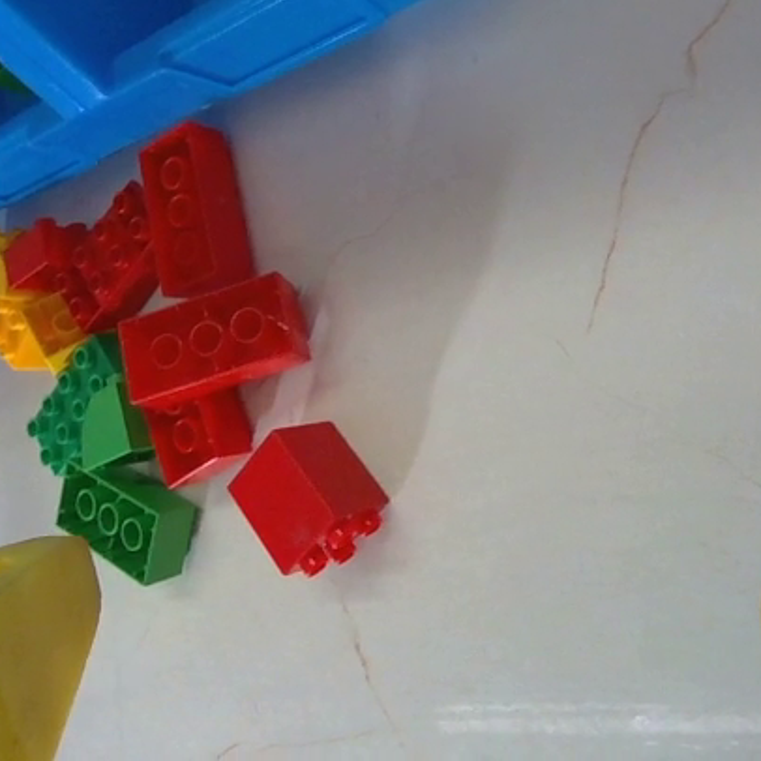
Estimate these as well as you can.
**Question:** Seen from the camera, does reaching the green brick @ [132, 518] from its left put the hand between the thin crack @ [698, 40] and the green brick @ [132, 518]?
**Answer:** No

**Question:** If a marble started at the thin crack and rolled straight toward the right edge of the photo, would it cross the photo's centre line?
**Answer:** No

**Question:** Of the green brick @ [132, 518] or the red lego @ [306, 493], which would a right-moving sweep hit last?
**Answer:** The red lego

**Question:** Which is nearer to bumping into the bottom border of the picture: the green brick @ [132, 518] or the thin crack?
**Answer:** The green brick

